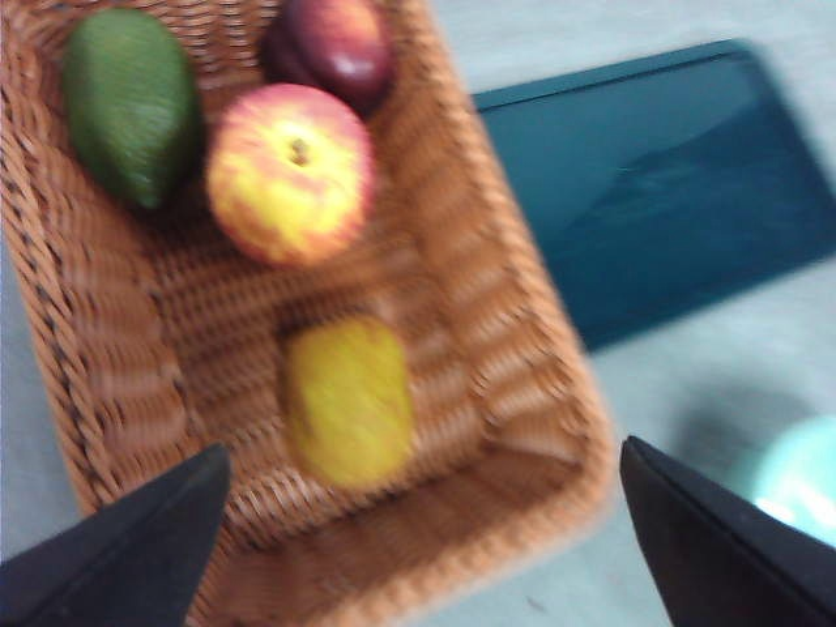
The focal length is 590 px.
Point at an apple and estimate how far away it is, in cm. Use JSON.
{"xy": [291, 173], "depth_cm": 23.0}
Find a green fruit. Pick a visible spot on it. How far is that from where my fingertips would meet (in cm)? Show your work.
Where the fingertips would meet: pixel (432, 456), depth ≈ 12.3 cm
Green fruit: pixel (129, 106), depth ≈ 23.9 cm
Forward = object depth − fingertip depth = 23.9 − 12.3 = 11.6 cm
Right of the fingertips ≈ -12.0 cm
Down from the fingertips ≈ -11.3 cm
Total distance = √(forward² + right² + down²) = √(11.6² + (-12.0)² + (-11.3)²) = 20.2 cm
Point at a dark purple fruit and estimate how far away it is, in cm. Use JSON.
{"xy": [335, 47], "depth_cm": 25.8}
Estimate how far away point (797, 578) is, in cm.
7.3
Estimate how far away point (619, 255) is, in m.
0.344
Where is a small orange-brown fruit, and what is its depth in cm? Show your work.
Location: (348, 399)
Opposite edges: (336, 321), (360, 489)
Apparent size = √((360 − 336)² + (489 − 321)²) = 170 px
Real size ≈ 6.8 cm
Depth = focal length × real size ÷ apparent size = 590 × 6.8 ÷ 170 = 23.6 cm
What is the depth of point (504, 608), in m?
0.281
